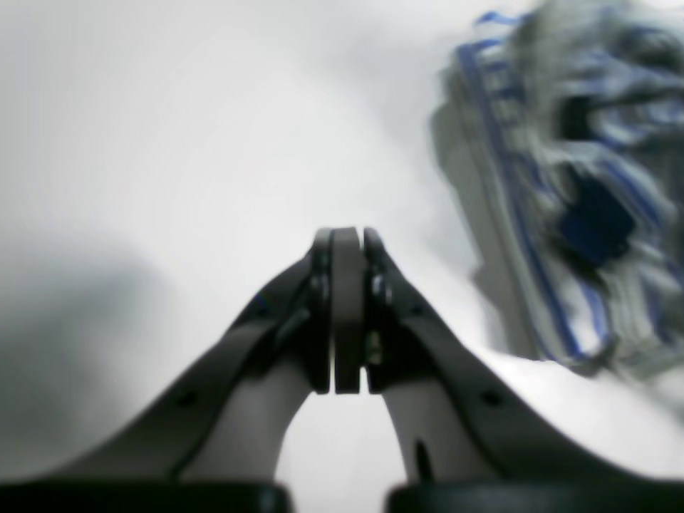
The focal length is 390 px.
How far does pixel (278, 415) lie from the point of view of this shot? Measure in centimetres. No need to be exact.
9 cm.
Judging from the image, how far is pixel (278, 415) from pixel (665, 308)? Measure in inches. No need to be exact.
9 in.
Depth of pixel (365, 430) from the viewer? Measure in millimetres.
204 mm.
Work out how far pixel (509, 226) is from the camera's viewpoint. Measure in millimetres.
219 mm.
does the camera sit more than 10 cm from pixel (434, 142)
Yep.
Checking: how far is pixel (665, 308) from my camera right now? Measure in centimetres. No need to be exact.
21 cm.
